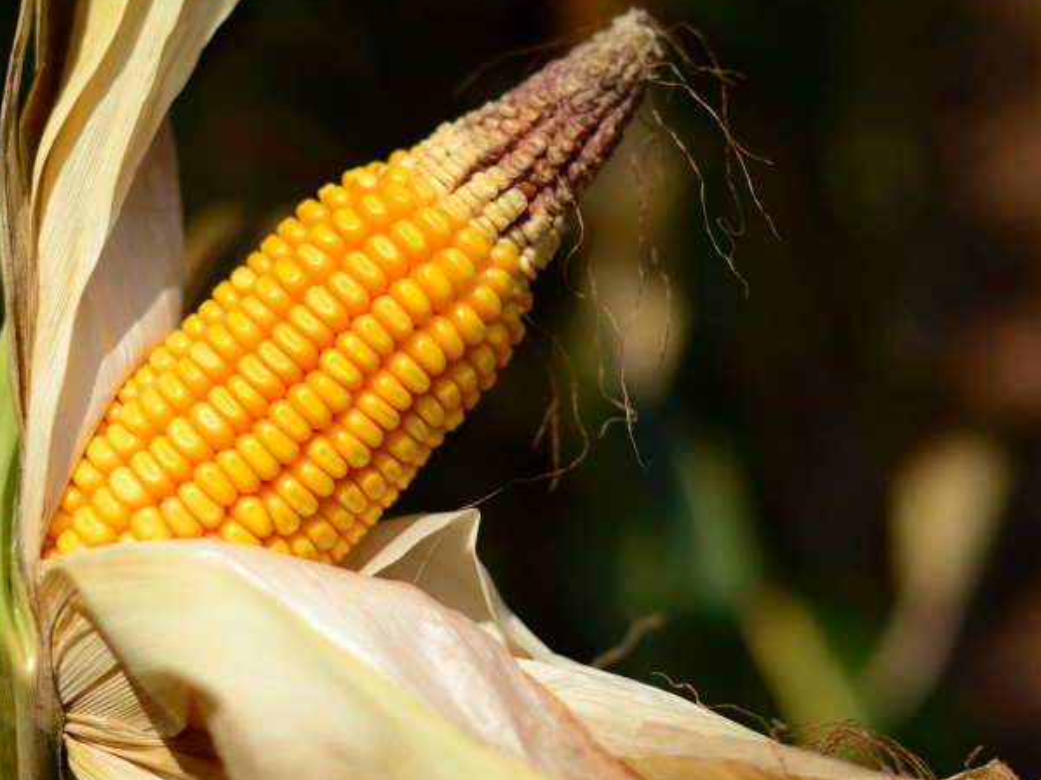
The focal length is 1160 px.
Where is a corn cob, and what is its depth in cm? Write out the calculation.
Pixel: (354, 329)
Endpoints: (51, 554), (657, 42)
Size in pixels = √((657 − 51)² + (554 − 42)²) = 793 px
Actual size ≈ 14.1 cm
Distance = focal length × actual size / size in pixels = 1160 × 14.1 / 793 = 20.6 cm
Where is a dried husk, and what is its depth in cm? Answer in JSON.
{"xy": [409, 669], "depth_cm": 17.7}
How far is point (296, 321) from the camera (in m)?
0.202
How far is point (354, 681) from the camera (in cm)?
17.0
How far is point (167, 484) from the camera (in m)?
0.199
